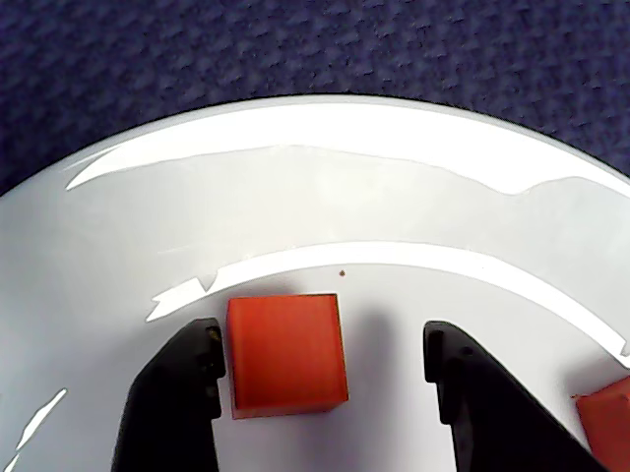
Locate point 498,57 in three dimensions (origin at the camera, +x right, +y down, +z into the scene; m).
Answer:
(0.039, -0.048, 0.136)

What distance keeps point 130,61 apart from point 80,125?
0.020 meters

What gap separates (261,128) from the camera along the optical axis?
0.358 ft

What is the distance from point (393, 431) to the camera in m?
0.117

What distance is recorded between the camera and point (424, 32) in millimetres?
131

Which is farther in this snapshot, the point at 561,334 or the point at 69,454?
the point at 561,334

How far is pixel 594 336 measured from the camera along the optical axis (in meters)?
0.135

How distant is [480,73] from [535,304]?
6.2 cm

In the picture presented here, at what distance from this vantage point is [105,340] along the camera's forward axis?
0.102m

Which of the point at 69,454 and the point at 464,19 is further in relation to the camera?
the point at 464,19

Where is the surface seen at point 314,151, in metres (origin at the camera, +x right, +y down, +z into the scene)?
(-0.008, -0.017, 0.113)

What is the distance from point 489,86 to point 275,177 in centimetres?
6.4

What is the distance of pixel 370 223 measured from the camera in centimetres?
12.1

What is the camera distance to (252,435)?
0.109m

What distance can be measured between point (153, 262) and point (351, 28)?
0.074 meters

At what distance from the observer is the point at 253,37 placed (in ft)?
0.398

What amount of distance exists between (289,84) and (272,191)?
29 millimetres

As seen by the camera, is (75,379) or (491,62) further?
(491,62)

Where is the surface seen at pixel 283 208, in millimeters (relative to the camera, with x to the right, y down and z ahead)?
(-15, -5, 116)

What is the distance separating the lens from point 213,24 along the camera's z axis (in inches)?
4.66

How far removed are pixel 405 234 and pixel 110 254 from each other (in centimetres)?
6.6
